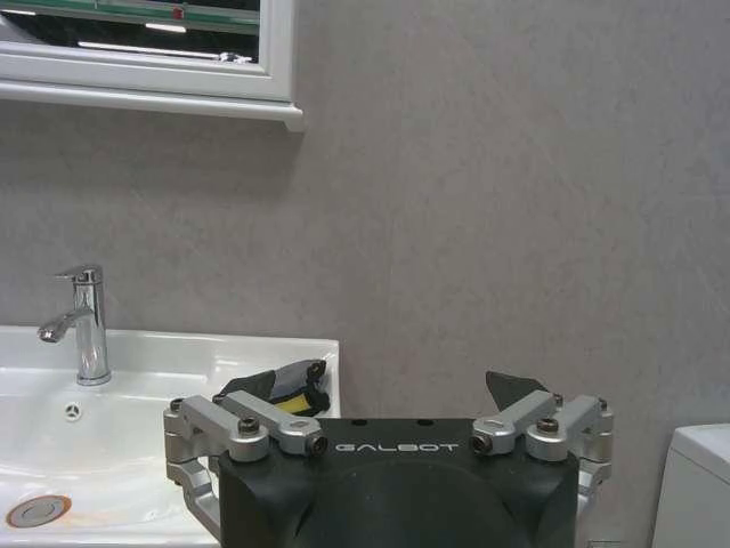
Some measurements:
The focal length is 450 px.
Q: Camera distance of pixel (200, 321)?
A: 79.4 cm
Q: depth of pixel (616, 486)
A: 90.3 cm
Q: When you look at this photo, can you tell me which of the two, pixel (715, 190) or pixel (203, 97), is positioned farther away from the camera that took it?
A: pixel (715, 190)
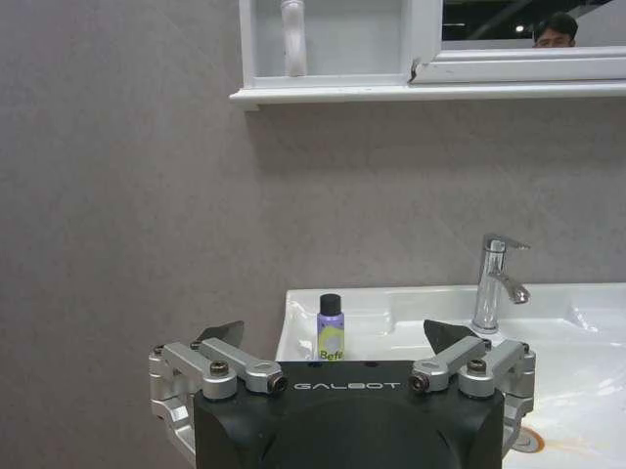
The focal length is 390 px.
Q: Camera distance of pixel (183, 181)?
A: 76.4 cm
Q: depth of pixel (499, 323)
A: 77.1 cm
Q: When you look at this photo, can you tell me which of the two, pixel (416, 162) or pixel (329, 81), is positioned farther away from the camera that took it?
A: pixel (416, 162)
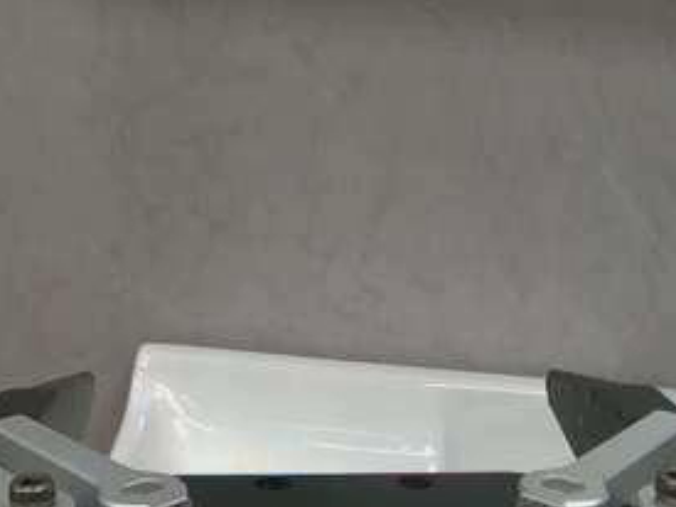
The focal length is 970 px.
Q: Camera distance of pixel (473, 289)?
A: 68.1 cm
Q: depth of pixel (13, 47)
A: 62.5 cm
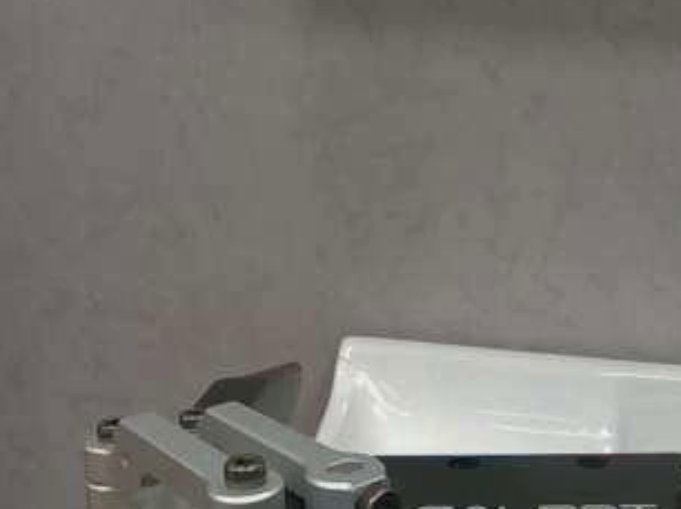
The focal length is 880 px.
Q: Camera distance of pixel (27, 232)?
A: 71.4 cm
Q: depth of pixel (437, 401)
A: 65.1 cm
